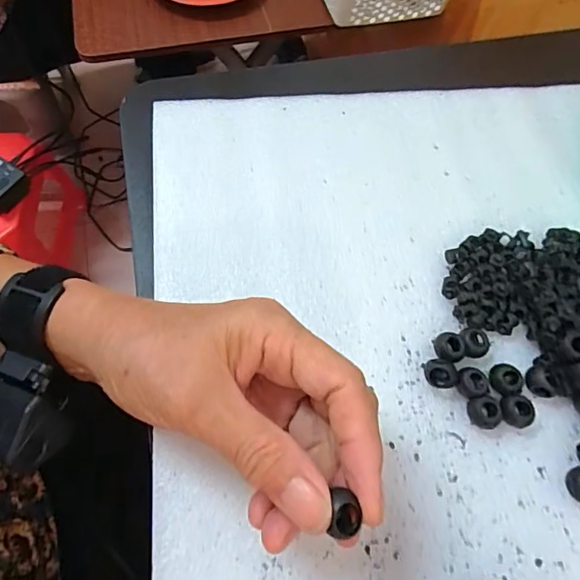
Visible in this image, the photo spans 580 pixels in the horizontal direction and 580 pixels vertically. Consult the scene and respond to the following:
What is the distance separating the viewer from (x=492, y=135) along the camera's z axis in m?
0.35

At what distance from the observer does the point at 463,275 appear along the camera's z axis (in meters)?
0.30

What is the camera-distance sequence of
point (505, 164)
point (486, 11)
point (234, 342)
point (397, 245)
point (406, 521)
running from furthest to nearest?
point (486, 11) > point (505, 164) > point (397, 245) > point (406, 521) > point (234, 342)

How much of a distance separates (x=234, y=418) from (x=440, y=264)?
0.17 meters

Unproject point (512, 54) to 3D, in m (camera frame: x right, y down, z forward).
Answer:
(0.198, -0.213, 0.424)

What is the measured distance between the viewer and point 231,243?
0.30 meters

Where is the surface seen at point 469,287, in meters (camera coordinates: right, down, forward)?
(0.101, -0.006, 0.298)

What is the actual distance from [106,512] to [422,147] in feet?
1.50

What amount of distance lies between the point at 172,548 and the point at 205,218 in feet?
0.56

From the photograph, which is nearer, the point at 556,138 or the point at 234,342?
the point at 234,342

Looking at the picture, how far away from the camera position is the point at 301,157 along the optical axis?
1.061 feet

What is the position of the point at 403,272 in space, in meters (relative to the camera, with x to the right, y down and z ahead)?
(0.067, -0.015, 0.305)

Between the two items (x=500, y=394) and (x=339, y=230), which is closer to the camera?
(x=500, y=394)

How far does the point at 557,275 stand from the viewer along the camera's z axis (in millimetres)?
308

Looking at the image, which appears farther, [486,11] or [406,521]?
[486,11]

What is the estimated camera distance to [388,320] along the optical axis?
293 mm

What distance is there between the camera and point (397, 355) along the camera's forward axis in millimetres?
286

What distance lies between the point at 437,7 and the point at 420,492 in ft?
2.31

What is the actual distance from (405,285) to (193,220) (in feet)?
0.44

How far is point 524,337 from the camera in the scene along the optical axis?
11.69 inches

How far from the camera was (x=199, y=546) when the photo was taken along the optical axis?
0.24m

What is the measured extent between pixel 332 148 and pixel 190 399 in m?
0.20

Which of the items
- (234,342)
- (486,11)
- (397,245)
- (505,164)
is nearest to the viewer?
(234,342)
